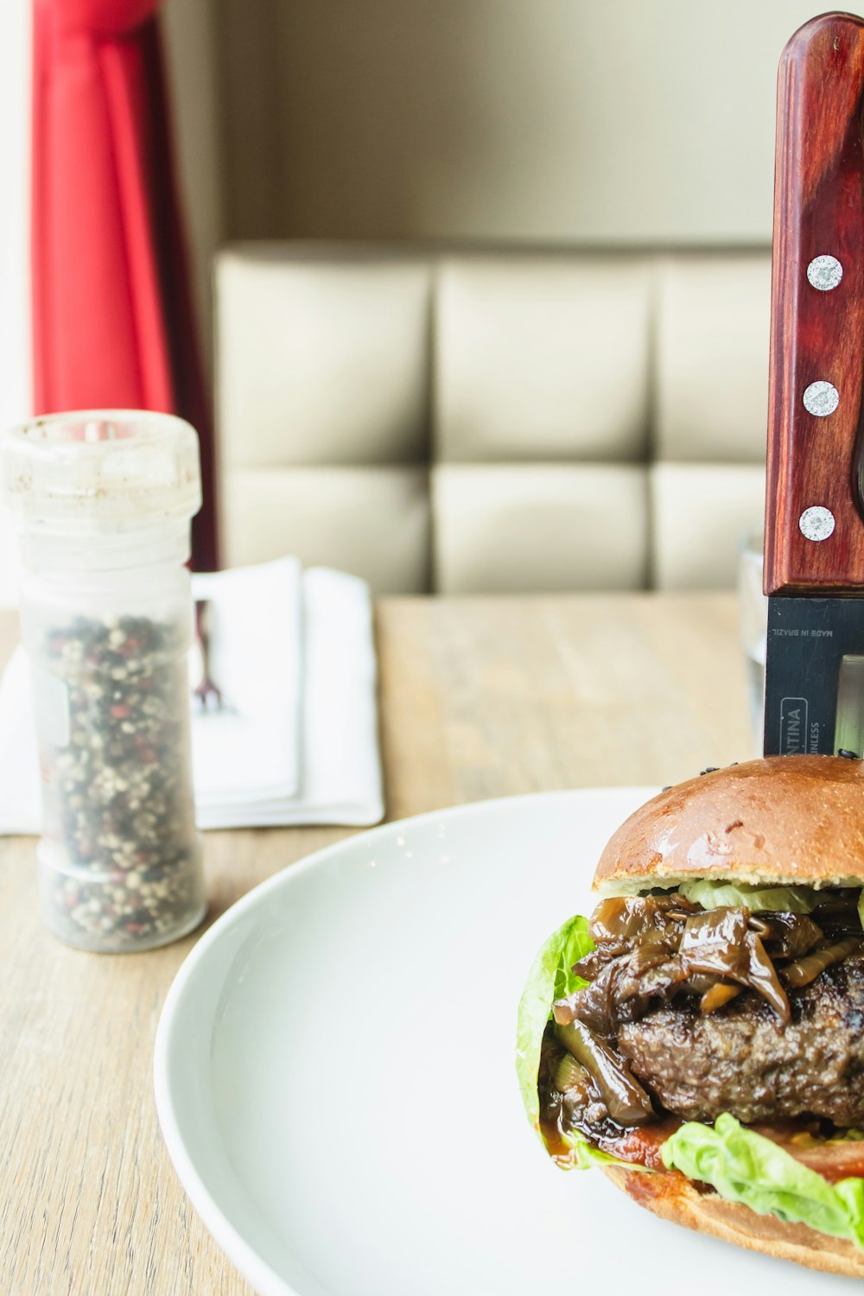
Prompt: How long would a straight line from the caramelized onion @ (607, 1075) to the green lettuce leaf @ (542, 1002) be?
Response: about 28 mm

